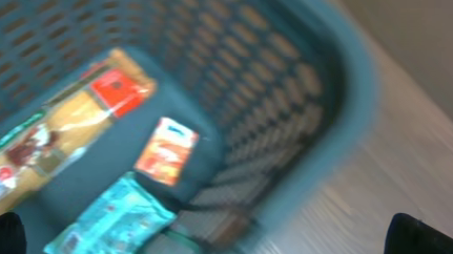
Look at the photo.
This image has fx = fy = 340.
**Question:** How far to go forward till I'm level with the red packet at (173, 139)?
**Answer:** Looks like 299mm.

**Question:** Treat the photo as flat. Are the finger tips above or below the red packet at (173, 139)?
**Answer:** The finger tips appear below the red packet at (173, 139) in the photo.

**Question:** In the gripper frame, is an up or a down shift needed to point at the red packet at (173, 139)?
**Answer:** You'd move down.

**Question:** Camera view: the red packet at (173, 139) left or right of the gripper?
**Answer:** The red packet at (173, 139)? left.

